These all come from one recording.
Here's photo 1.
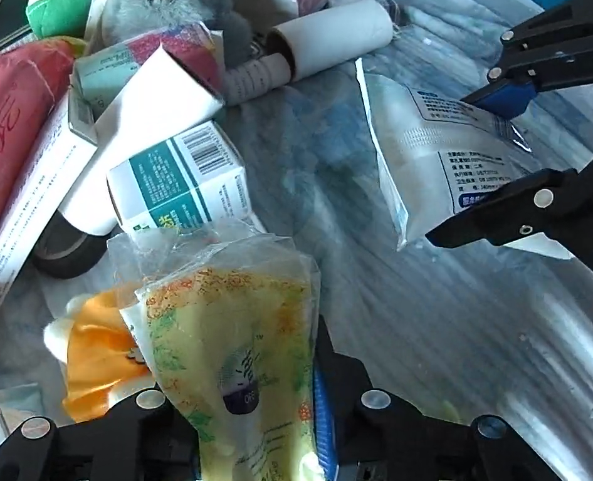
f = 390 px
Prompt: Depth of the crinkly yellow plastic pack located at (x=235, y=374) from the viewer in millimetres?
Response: ~82 mm

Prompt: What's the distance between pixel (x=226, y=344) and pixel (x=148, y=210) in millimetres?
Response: ~88 mm

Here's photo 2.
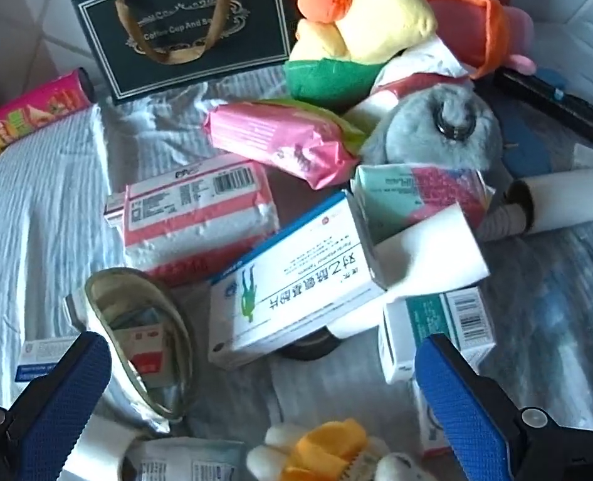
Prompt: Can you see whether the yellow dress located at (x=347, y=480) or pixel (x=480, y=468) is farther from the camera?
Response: The yellow dress located at (x=347, y=480)

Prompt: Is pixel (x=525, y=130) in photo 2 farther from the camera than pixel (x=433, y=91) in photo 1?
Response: Yep

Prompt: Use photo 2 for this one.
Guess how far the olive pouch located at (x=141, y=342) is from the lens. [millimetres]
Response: ~240 mm

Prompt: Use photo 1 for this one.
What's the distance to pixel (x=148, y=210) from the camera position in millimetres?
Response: ~151 mm

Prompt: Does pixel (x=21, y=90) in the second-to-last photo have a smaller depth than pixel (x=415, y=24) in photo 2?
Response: Yep

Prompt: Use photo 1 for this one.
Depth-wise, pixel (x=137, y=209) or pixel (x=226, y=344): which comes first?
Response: Pixel (x=226, y=344)

